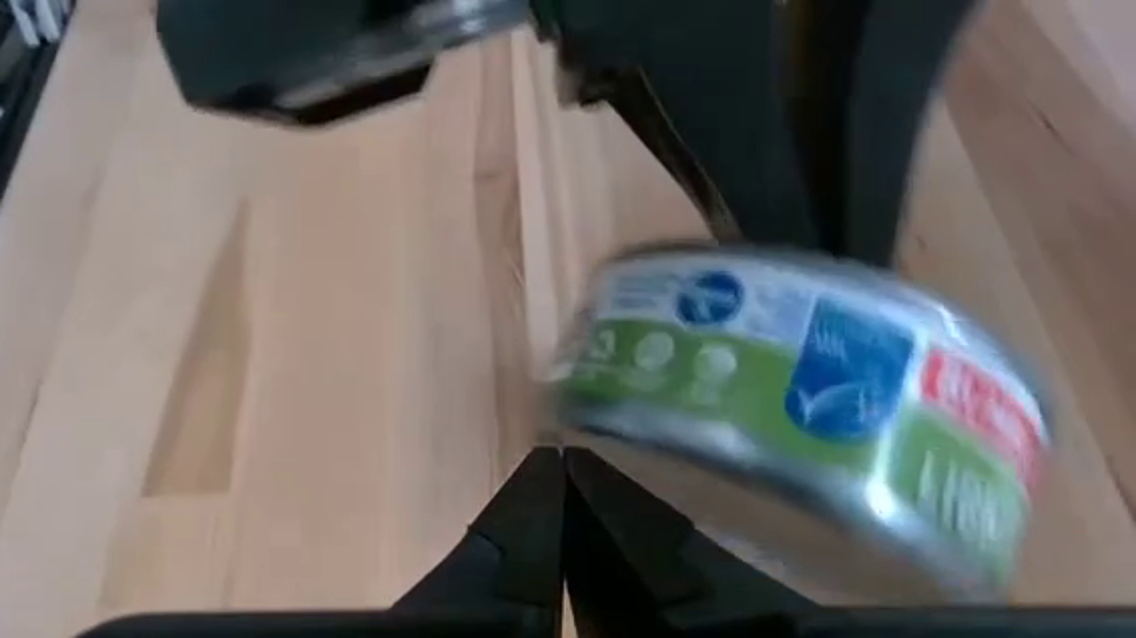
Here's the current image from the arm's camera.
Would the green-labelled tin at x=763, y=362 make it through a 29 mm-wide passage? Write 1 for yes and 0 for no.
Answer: 0
